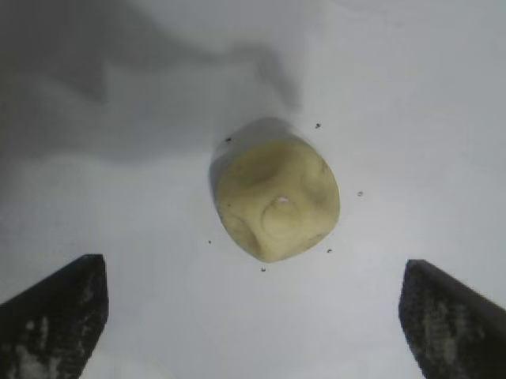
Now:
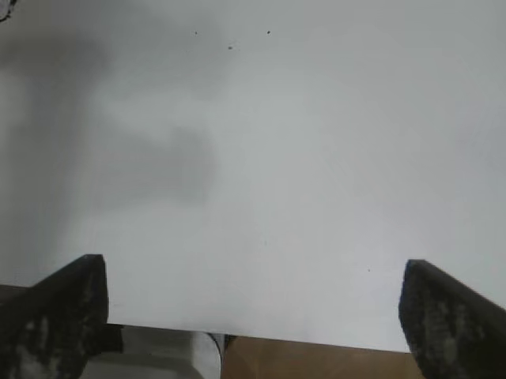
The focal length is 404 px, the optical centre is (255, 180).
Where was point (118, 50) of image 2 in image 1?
hidden
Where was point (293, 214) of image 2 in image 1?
out of view
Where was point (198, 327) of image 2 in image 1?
out of view
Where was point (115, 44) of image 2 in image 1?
hidden
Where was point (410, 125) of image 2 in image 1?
out of view
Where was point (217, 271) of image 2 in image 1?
out of view
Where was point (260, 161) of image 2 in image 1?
out of view
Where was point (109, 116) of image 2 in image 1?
hidden
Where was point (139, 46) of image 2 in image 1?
[128, 265]
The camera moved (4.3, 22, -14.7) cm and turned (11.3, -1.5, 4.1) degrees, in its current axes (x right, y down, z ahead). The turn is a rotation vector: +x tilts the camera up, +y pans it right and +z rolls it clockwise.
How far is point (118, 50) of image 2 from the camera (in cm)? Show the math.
In image 1: hidden, so can't triangulate
Depth by eye ≈ 36.8 cm
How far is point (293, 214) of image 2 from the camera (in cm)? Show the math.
In image 1: out of view, so can't triangulate
Depth by eye ≈ 36.2 cm
